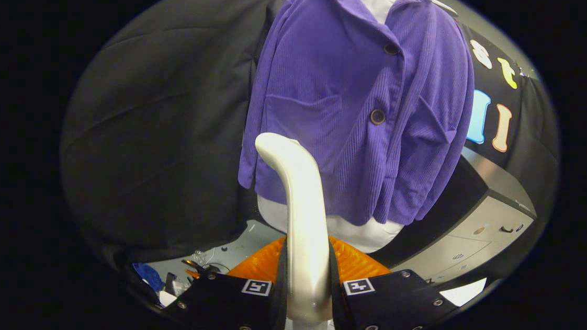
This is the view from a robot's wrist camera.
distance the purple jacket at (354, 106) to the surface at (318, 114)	5cm
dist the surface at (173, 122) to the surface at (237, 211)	68cm
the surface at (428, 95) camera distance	16cm
